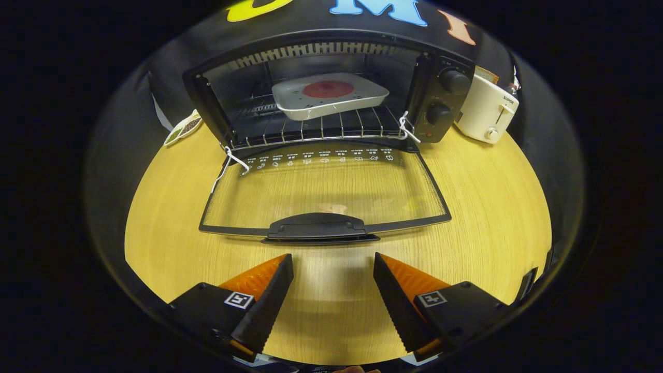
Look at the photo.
> Estimate the camera's range to point (x=271, y=191). [cm] Digits only.
19.7
> What's the distance to point (x=443, y=140) from the camera position (cm)? Digits only.
25.3
> Is point (x=407, y=224) nearer to the camera than point (x=200, y=214), or the other way round?
point (x=407, y=224)
> What distance is point (x=312, y=227) from the camera at (cm)? Digits only.
14.0
